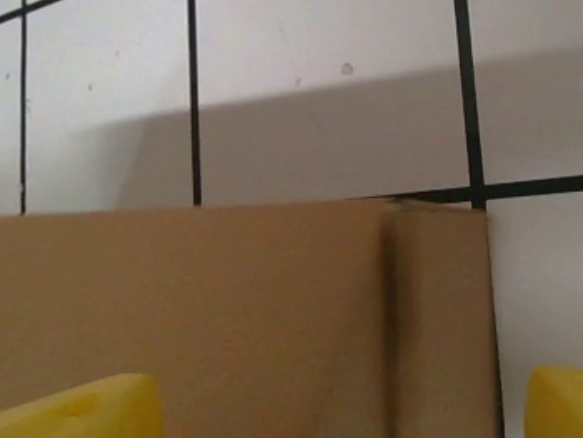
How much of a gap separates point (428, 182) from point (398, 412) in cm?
7.4

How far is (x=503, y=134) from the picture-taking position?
170mm

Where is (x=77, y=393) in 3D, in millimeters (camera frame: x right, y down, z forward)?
(-27, 22, 87)

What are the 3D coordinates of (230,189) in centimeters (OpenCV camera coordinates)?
(-2.0, -1.0, 22.3)

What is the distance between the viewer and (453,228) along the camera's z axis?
0.155 meters

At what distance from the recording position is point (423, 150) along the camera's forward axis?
0.183 meters

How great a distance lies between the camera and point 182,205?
23.5 cm

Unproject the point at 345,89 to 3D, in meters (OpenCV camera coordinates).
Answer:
(0.017, -0.040, 0.198)

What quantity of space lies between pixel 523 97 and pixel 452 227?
4.3 centimetres

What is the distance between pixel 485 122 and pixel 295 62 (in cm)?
6.6

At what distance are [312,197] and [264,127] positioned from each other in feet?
0.099

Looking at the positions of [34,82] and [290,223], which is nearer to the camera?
[290,223]

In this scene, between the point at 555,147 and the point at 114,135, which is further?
the point at 114,135

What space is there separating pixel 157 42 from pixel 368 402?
0.168 metres

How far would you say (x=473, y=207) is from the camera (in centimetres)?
17.5

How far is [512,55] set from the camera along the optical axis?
0.554 ft

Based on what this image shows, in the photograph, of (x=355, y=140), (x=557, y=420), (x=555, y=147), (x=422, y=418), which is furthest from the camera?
(x=355, y=140)

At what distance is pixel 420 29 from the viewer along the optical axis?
0.184 m

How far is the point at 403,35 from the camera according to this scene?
0.187 meters

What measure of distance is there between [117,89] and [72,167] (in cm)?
3.9

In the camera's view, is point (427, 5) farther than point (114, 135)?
No

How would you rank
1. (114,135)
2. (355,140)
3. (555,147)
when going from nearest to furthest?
(555,147) → (355,140) → (114,135)

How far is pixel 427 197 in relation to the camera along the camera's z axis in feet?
0.599
